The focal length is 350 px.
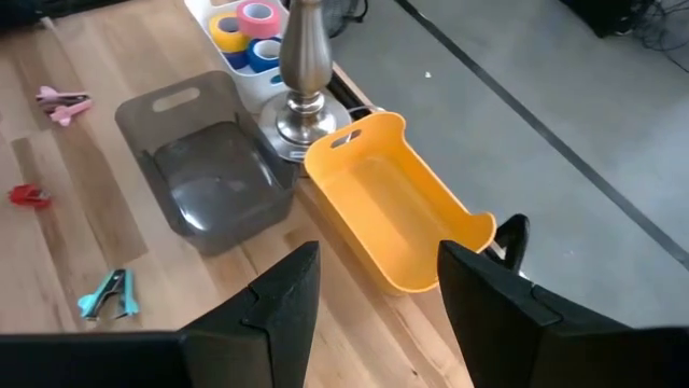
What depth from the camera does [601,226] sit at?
5.059 feet

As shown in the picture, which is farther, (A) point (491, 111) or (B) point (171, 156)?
(A) point (491, 111)

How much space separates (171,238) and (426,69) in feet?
5.817

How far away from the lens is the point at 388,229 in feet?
1.457

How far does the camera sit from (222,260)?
0.403 meters

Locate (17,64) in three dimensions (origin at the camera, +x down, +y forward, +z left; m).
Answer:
(-0.188, 0.501, 0.485)

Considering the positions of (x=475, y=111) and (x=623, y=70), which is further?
(x=623, y=70)

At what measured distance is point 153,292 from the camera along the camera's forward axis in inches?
14.82

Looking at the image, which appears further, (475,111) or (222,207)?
(475,111)

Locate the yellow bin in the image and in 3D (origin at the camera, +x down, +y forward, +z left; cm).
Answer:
(389, 216), at (2.8, 45.2, -4.8)

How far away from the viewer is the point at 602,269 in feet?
4.718

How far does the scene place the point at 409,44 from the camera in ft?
6.490

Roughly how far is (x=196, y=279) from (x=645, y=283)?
1.758 metres

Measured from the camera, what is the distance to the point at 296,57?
1.174ft

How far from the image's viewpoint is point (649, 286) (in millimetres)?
1428

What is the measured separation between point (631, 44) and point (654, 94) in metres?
0.443

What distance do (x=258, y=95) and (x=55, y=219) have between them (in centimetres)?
28.2

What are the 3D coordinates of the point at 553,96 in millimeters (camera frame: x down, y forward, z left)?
(-545, 1930, -1127)
